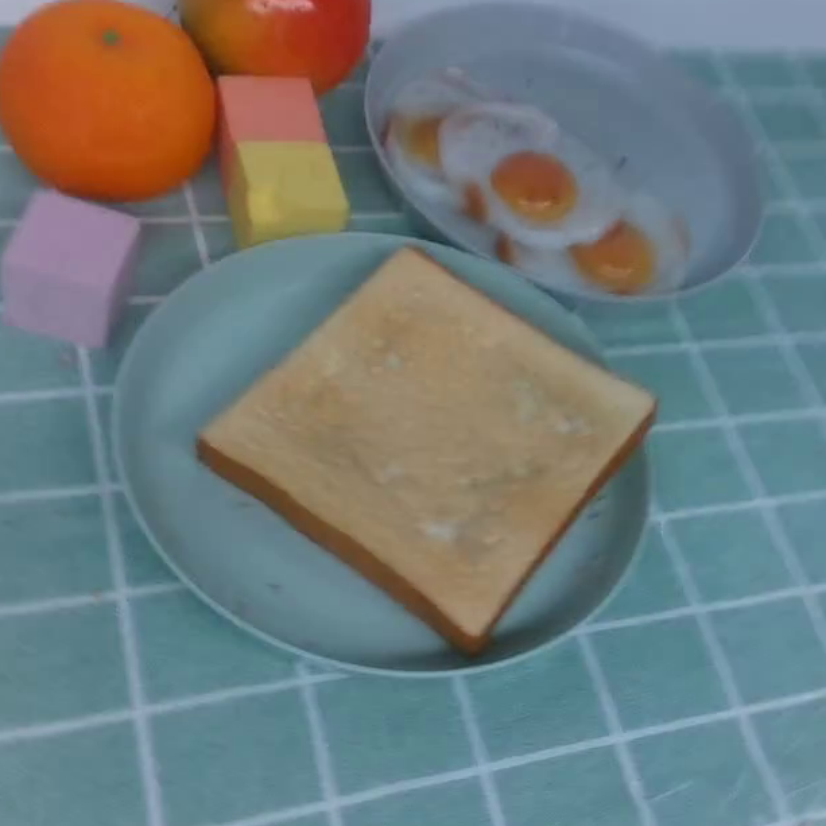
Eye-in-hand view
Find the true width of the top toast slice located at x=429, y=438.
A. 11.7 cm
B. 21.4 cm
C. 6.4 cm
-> A
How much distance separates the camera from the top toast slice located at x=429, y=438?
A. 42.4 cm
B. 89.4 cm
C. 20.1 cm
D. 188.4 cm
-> A
